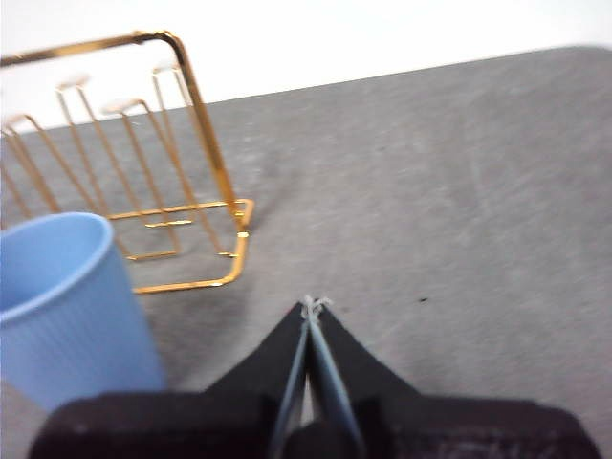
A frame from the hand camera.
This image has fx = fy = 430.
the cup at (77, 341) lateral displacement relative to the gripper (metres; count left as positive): 0.105
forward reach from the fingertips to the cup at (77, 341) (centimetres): 4.6
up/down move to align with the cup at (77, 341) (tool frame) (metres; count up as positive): -0.045
